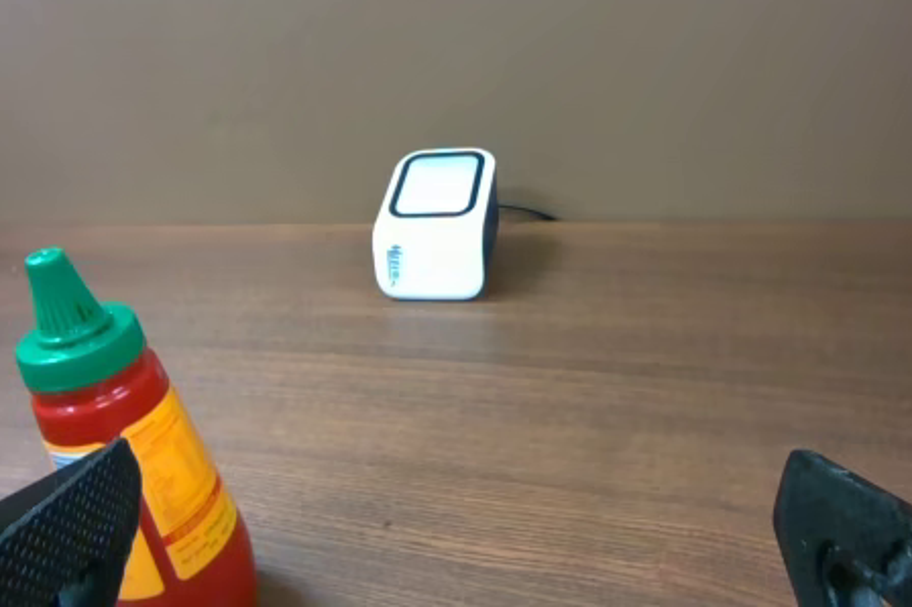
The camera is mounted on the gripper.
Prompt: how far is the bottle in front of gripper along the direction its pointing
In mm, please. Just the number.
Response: 105

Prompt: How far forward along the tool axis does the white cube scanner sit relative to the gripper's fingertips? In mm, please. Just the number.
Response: 404

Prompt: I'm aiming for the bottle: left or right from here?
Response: left

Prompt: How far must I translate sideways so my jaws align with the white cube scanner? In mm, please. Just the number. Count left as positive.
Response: 18

